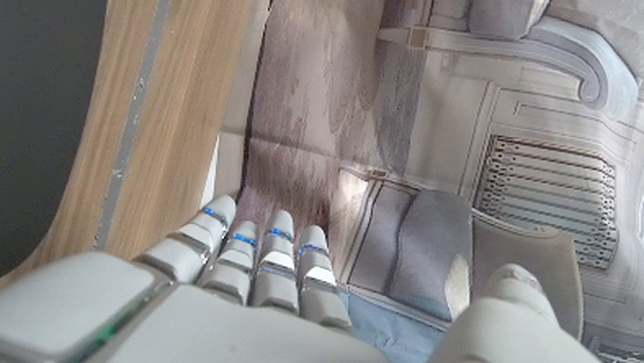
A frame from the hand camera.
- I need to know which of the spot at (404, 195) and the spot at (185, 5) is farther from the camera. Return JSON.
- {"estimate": "spot at (404, 195)"}
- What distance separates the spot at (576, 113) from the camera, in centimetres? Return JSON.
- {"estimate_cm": 47.5}
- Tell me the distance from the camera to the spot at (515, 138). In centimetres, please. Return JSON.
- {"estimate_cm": 49.1}
